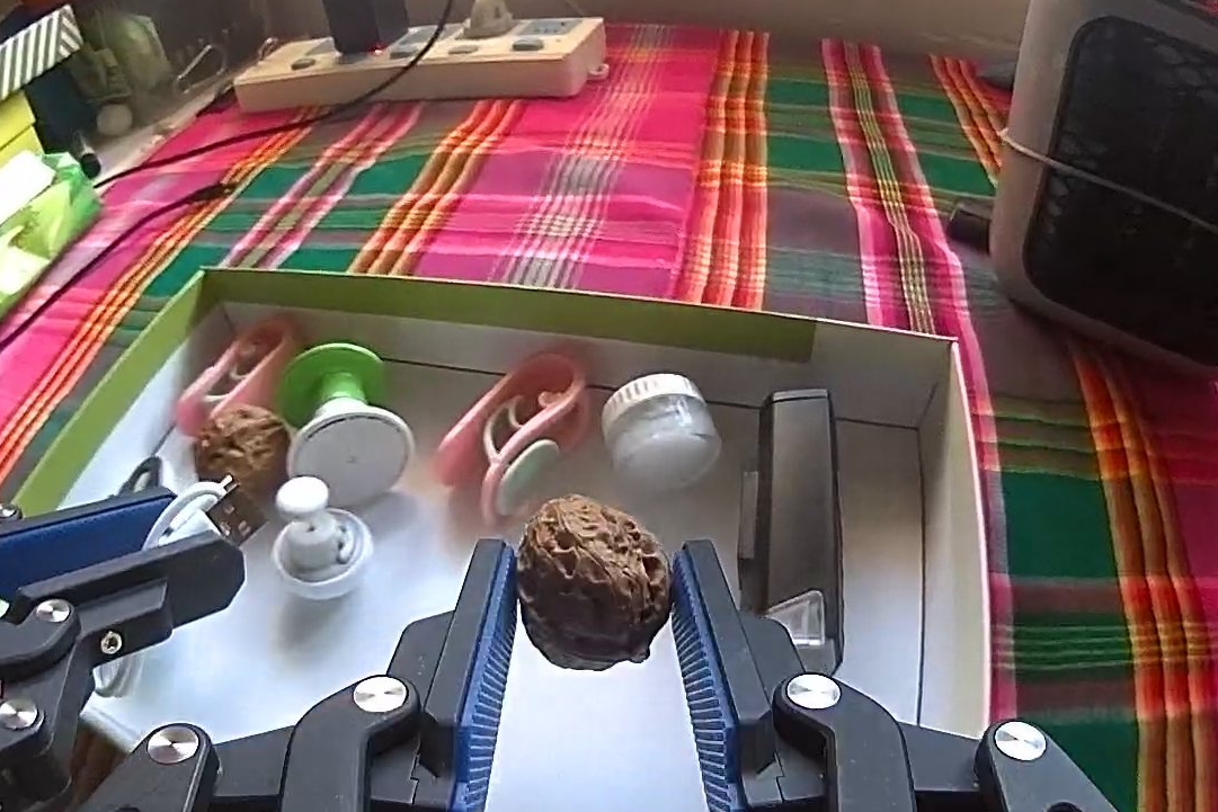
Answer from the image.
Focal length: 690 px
1. With the gripper at the image centre, which of its sides is less likely to bump the power strip near (424, 67), left or right?
a. right
b. left
a.
2. First claim: the white knob near (317, 534) is closer to the camera than the power strip near (424, 67). Second claim: the power strip near (424, 67) is closer to the camera than the white knob near (317, 534). Which should be rejected, the second claim or the first claim?
a. the first claim
b. the second claim
b.
3. If the white knob near (317, 534) were shoved to the right across the picture, would it head toward the middle or the edge?
a. the edge
b. the middle
b.
4. Comparing closeness to the camera, which of these claims is a mistake: the white knob near (317, 534) is nearer or the power strip near (424, 67) is nearer?
a. the power strip is nearer
b. the white knob is nearer
a.
5. If the small white jar near (660, 421) is struck on the side facing toward the white knob near (317, 534), which way does it get knocked from the camera's view, right or left?
a. left
b. right
b.
6. If a caption for this image read 'the power strip near (424, 67) is on the left, the small white jar near (660, 421) is on the right', would the caption contain an error?
a. no
b. yes
a.
